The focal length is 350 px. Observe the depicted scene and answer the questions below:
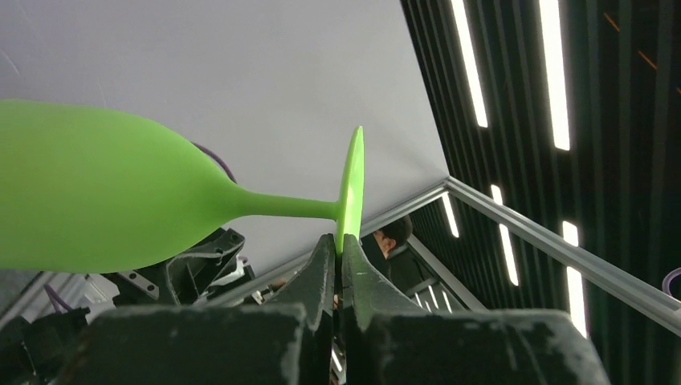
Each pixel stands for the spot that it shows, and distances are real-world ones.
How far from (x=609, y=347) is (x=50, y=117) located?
133.82 inches

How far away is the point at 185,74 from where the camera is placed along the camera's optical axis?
0.715 m

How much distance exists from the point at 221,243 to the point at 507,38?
2.285 meters

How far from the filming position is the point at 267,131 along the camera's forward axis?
2.638 feet

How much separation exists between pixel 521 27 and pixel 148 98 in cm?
202.4

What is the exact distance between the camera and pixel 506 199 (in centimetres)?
289.5

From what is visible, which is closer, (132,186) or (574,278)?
(132,186)

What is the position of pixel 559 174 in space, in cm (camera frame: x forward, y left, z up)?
(219.8, -136.2, 12.2)

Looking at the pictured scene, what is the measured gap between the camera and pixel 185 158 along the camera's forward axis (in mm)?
155

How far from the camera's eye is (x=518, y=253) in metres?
3.203

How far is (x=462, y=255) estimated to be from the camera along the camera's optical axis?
4254mm

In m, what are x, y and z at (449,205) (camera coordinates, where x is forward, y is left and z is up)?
(4.096, -1.219, -0.143)

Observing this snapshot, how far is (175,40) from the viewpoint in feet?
2.261

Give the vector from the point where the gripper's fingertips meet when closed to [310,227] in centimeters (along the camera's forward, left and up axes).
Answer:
(77.6, 9.3, -7.1)

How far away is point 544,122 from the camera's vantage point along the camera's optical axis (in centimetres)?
212.2

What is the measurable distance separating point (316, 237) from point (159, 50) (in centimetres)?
55.9

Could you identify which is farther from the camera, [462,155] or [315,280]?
[462,155]

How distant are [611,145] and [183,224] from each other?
219.0 centimetres

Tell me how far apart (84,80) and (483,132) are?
265.3 cm

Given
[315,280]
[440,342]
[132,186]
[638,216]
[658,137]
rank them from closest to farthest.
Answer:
[440,342]
[315,280]
[132,186]
[658,137]
[638,216]

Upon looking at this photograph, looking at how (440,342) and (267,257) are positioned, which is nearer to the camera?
(440,342)

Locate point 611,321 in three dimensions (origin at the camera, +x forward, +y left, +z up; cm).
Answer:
(242.7, -187.8, -90.4)

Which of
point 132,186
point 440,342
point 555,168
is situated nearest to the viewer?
point 440,342

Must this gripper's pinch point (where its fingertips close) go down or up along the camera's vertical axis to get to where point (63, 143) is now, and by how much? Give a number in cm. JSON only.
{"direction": "up", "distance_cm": 3.9}

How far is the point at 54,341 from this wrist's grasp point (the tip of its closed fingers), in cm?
57.5

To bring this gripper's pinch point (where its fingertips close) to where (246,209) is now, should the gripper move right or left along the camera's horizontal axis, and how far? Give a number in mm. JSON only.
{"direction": "left", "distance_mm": 42}

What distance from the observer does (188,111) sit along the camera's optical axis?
2.431 feet
